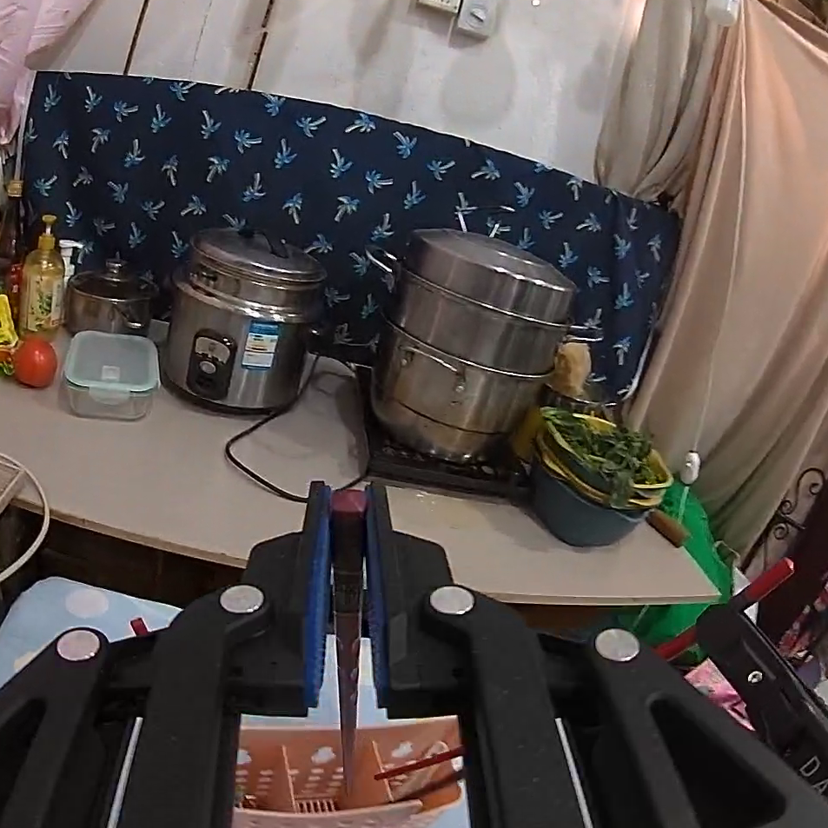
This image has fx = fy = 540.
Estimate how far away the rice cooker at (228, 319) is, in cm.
86.4
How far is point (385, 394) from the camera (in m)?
0.834
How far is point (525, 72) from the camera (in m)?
1.035
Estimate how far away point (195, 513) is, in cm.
61.1
